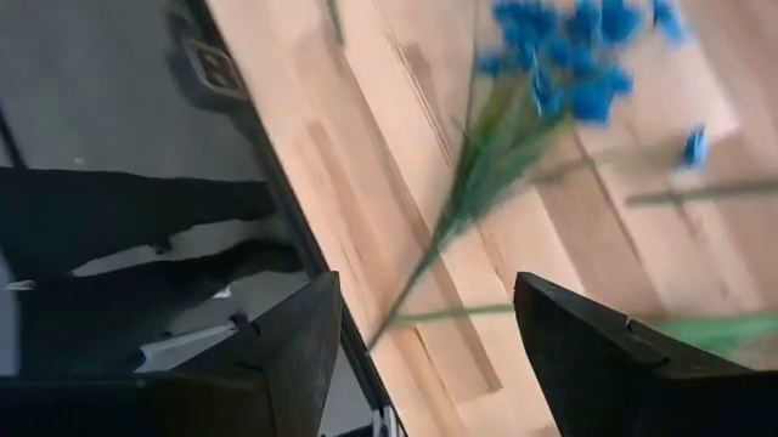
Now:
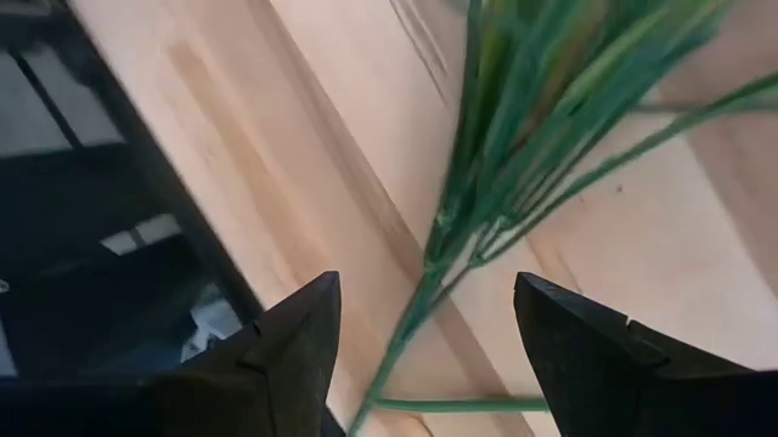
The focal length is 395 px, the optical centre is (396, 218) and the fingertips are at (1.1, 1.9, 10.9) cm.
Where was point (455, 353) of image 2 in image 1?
[439, 286]
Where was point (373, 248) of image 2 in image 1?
[404, 232]
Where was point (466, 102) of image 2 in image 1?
[459, 167]
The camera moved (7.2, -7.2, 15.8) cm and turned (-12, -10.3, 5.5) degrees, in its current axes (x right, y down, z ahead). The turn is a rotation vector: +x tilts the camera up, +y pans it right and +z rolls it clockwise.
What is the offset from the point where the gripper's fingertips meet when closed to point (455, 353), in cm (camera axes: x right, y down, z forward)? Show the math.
Same point in image 1: (439, 286)
Lens distortion: small
Without the rotation = (439, 286) rotated by (12, 10.3, -5.5) degrees = (515, 195)
Disparity in y = 195 − 353 = -158 px
Pixels from centre = 195 − 218 = -23 px
Depth = (focal length × move down − pixels from centre × move ahead) / disparity = (395 × (-7.2) − (-23) × 15.8) / (-158) = (-2844 − (-363.4)) / (-158) = -2480.6 / (-158) = 15.7 cm
Right of the camera = (x − centre x) × depth / focal length = (455 − 396) × 15.7 / 395 = 2.3 cm
Down from the camera = (y − centre y) × depth / focal length = (353 − 218) × 15.7 / 395 = 5.4 cm
Offset = (right, down, depth) − fingertips = (2.3, 5.4, 15.7) − (1.1, 1.9, 10.9) = (1.2, 3.5, 4.8) cm
Would closing now pinch that exact spot? no
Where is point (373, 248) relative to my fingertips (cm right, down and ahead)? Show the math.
Same point in image 1: (404, 232)
Lens distortion: small
Without the rotation = (404, 232) rotated by (12, 10.3, -5.5) degrees = (474, 144)
Disparity in y = 144 − 248 = -104 px
Pixels from centre = 144 − 218 = -74 px
Depth = (focal length × move down − pixels from centre × move ahead) / disparity = (395 × (-7.2) − (-74) × 15.8) / (-104) = (-2844 − (-1169.2)) / (-104) = -1674.8 / (-104) = 16.1 cm
Right of the camera = (x − centre x) × depth / focal length = (373 − 396) × 16.1 / 395 = -0.9 cm
Down from the camera = (y − centre y) × depth / focal length = (248 − 218) × 16.1 / 395 = 1.2 cm
Offset = (right, down, depth) − fingertips = (-0.9, 1.2, 16.1) − (1.1, 1.9, 10.9) = (-2.0, -0.7, 5.2) cm
Would closing now pinch that exact spot? no
